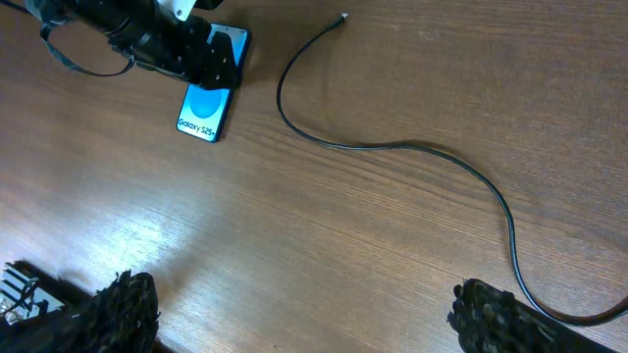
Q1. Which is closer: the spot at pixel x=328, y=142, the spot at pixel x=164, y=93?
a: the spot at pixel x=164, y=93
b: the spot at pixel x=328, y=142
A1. b

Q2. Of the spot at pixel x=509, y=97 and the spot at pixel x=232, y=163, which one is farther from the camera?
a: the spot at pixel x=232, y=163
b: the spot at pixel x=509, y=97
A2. a

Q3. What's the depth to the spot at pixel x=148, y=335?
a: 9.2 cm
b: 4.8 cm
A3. a

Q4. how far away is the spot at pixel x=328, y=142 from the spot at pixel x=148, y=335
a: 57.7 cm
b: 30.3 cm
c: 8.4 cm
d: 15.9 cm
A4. b

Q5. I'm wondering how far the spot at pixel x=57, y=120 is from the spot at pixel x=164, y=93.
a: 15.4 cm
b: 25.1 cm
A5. b

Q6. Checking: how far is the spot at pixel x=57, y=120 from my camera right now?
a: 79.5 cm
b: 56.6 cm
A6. b

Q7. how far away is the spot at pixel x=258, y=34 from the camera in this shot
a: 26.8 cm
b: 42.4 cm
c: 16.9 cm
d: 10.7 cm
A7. b

